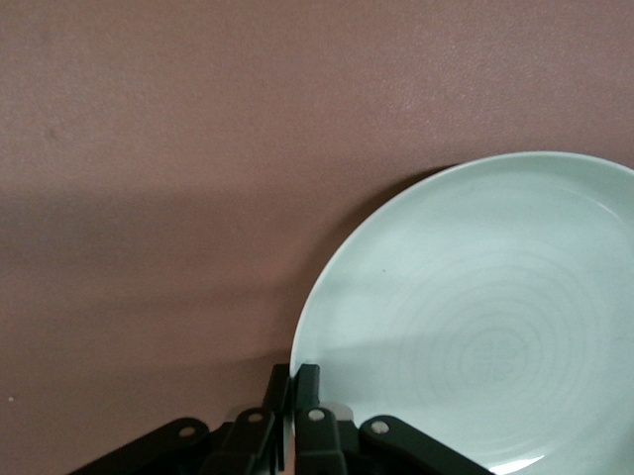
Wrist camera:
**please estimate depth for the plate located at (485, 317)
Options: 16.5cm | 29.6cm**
16.5cm

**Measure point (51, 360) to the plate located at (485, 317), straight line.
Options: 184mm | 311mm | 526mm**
184mm

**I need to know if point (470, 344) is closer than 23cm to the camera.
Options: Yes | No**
Yes

